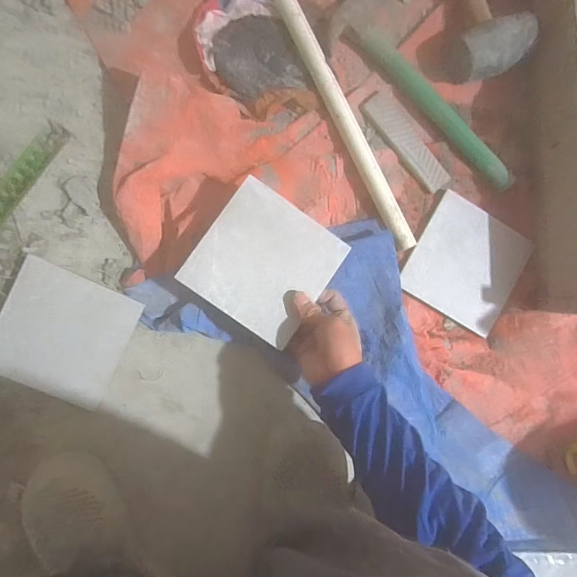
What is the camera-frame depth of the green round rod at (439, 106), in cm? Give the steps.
Edges: (364, 31), (508, 187)
Real span across the line of sight ≈ 27.6 cm
Span in the image = sqrt((508 - 364)^2 + (187 - 31)^2) = 212 px
Focal length ≈ 400 px
Depth = focal length * real span / span in the image = 400 * 27.6 / 212 = 52.1 cm
